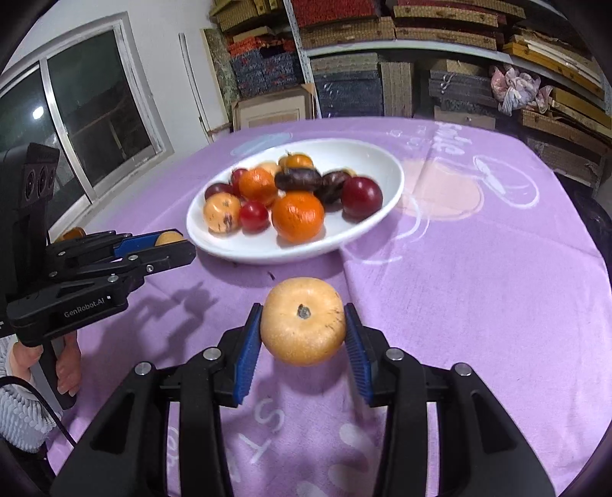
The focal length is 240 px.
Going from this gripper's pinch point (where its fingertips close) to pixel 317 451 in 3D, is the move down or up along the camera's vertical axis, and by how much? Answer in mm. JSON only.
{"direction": "down", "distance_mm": 80}

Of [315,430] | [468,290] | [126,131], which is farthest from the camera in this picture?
[126,131]

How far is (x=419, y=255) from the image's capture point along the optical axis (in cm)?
19.0

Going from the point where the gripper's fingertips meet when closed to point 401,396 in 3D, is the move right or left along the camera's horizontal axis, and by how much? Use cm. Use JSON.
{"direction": "right", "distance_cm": 2.8}

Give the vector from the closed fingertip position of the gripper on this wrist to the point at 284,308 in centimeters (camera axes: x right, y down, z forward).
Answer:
(-1.0, -1.0, -2.2)

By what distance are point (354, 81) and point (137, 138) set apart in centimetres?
137.5

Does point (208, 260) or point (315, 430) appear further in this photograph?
point (208, 260)

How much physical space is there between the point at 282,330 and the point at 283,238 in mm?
139

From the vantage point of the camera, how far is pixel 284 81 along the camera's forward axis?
4.153 feet

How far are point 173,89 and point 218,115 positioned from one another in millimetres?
424

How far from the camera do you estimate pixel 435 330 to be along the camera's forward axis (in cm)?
13.9

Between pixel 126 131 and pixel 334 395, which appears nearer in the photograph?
pixel 334 395

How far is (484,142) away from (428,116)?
0.882 m

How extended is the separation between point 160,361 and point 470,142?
61.5 cm

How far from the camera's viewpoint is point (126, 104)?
93.5 cm

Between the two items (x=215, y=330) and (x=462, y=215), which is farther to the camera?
(x=462, y=215)

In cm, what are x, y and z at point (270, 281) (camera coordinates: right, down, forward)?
(-2.8, 2.6, 20.6)

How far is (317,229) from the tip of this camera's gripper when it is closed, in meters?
0.092

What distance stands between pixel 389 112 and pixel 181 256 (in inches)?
54.00

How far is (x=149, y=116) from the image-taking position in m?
1.084

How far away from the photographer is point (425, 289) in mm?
165

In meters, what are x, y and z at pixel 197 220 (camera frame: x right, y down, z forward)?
(-0.125, -0.038, 0.261)

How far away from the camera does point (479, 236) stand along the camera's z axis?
18.7 cm

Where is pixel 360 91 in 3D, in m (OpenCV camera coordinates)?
(0.333, -0.913, 1.083)

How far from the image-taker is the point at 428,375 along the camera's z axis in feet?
0.221

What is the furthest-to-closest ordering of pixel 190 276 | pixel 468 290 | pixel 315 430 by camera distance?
pixel 190 276
pixel 468 290
pixel 315 430

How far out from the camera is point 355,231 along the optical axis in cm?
17.5
